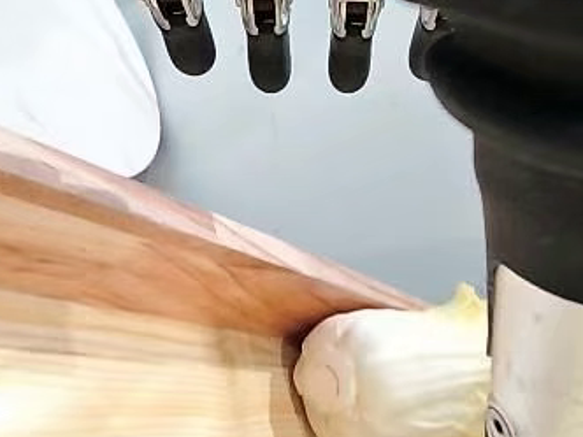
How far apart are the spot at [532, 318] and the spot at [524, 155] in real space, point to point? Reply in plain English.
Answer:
I'd say 0.031 m.
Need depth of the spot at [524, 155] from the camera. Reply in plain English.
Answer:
The depth is 0.064 m.
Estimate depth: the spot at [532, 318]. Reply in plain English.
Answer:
0.082 m or so.
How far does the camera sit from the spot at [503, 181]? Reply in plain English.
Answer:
Close to 0.071 m.
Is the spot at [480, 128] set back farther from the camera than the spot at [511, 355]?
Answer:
no
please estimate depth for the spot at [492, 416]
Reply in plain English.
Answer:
I'd estimate 0.104 m.
